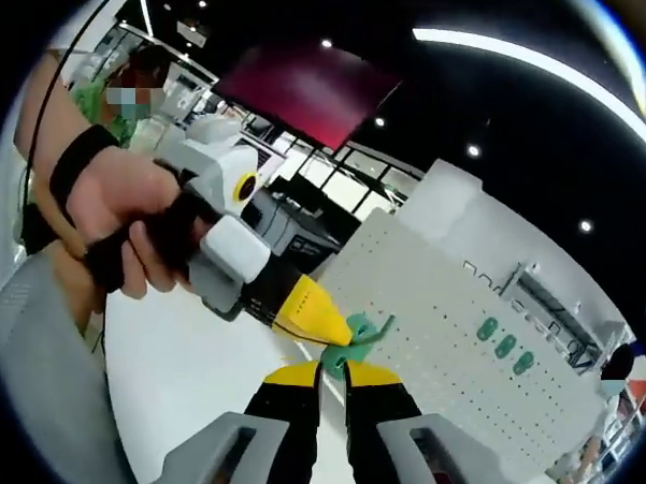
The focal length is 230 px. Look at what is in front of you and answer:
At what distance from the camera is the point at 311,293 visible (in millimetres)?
115

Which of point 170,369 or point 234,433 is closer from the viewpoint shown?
point 234,433

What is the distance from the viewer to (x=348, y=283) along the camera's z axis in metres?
0.485

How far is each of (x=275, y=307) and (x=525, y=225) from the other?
3.205m

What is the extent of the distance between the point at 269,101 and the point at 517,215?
3.053 meters

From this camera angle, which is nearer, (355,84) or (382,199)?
(355,84)

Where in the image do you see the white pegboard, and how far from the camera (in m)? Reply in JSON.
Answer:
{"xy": [436, 312], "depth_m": 0.357}

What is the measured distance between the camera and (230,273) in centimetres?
9.9

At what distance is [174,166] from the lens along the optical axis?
0.389 ft

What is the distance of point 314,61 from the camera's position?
582 mm

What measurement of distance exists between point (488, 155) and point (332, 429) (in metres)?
3.322

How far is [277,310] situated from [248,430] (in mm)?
62

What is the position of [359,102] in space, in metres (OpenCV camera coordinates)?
(0.099, -0.400, 0.553)

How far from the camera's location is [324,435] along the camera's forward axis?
0.946 feet

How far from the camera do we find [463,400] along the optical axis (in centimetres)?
26.7

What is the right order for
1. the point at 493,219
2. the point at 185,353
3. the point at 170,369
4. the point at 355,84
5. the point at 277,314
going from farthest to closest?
the point at 493,219 → the point at 355,84 → the point at 185,353 → the point at 170,369 → the point at 277,314

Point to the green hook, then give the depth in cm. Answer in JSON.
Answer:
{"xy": [359, 339], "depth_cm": 12.2}

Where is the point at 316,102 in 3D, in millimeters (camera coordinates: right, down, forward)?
(-23, -413, 579)

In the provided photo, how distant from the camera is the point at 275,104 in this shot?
606mm
